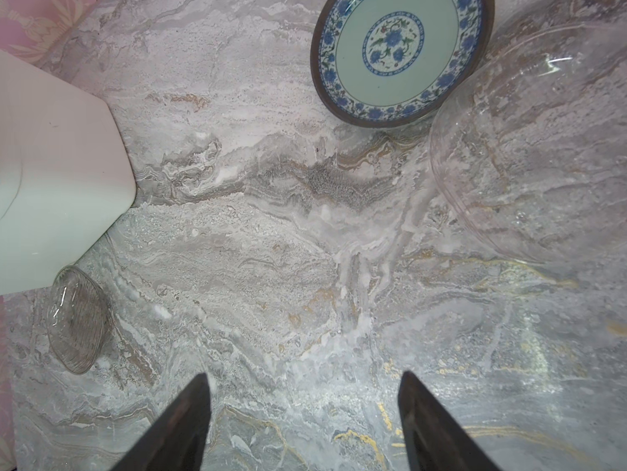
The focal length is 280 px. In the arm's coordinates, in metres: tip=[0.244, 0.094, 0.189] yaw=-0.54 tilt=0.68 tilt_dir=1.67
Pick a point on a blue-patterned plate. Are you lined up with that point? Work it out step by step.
Blue-patterned plate: at (401, 40)
Going straight down, the gripper lands at: (384, 300)
Gap right in the picture ≈ 0.020 m
Gap up in the picture ≈ 0.221 m
Picture right, in the arm's axes = (cos(yaw), sin(yaw)) = (cos(-0.54), sin(-0.54)) = (0.858, -0.514)
Picture up, in the arm's axes = (-sin(yaw), cos(yaw)) = (0.514, 0.858)
Move = gap right × picture right + gap up × picture up = 0.020 × (0.858, -0.514) + 0.221 × (0.514, 0.858) = (0.131, 0.179) m
New position = tip + move = (0.244, 0.094) + (0.131, 0.179) = (0.375, 0.273) m
Length of the move = √(0.131² + 0.179²) = 0.222 m
Lined up (within 0.02 m)? 0.222 ≥ 0.02, so no
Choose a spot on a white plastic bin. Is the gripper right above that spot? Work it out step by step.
White plastic bin: at (13, 150)
Going straight down, the gripper lands at: (384, 300)
Gap right in the picture ≈ -0.333 m
Gap up in the picture ≈ 0.135 m
Picture right, in the arm's axes = (cos(yaw), sin(yaw)) = (cos(-0.54), sin(-0.54)) = (0.858, -0.514)
Picture up, in the arm's axes = (-sin(yaw), cos(yaw)) = (0.514, 0.858)
Move = gap right × picture right + gap up × picture up = -0.333 × (0.858, -0.514) + 0.135 × (0.514, 0.858) = (-0.216, 0.287) m
New position = tip + move = (0.244, 0.094) + (-0.216, 0.287) = (0.028, 0.381) m
Length of the move = √((-0.216)² + 0.287²) = 0.359 m
Lined up (within 0.02 m)? 0.359 ≥ 0.02, so no
